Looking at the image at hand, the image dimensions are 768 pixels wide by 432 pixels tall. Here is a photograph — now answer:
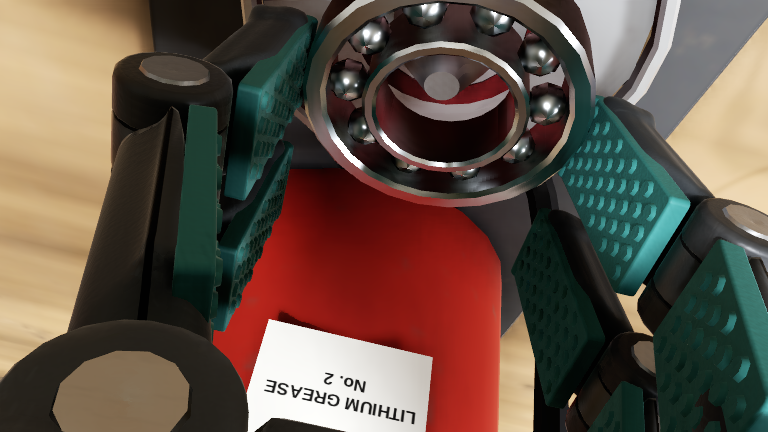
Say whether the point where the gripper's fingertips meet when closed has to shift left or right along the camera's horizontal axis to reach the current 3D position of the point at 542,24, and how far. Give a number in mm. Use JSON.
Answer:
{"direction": "right", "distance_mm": 20}

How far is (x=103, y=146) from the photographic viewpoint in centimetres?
29.0

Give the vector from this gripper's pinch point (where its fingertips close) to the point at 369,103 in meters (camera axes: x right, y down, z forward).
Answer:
(-0.012, -0.018, 0.000)

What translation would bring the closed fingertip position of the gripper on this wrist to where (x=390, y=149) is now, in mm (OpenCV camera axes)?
(-7, -9, 9)

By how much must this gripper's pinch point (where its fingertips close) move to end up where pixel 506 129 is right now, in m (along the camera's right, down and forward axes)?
(0.018, -0.013, 0.004)

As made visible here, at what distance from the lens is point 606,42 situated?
147mm

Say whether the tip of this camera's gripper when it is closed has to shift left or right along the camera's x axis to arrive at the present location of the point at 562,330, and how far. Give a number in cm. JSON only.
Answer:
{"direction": "right", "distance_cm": 2.6}

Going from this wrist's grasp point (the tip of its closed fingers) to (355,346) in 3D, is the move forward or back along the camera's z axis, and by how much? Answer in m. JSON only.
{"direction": "forward", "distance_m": 0.083}

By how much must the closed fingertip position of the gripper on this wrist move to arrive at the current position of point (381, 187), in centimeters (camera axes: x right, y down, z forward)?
(-0.9, -0.1, 2.0)

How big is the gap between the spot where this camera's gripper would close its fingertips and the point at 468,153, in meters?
0.018

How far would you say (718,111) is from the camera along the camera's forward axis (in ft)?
0.737

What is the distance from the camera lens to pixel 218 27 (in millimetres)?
218

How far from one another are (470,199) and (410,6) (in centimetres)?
5.3

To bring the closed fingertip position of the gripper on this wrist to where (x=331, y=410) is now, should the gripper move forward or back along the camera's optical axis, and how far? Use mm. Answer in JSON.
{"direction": "forward", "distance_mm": 67}

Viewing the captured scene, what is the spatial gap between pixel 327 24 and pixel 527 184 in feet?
0.194

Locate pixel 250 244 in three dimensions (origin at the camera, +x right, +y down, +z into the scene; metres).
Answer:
(-0.026, 0.005, 0.115)

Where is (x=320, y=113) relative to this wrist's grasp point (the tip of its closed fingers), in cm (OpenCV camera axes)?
(-2.3, -1.7, 0.4)

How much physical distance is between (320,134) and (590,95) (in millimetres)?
59

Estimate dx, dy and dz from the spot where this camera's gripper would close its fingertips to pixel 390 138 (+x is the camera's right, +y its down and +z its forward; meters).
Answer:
(-0.007, -0.012, 0.008)

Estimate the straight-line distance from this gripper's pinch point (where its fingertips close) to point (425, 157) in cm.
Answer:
1.4
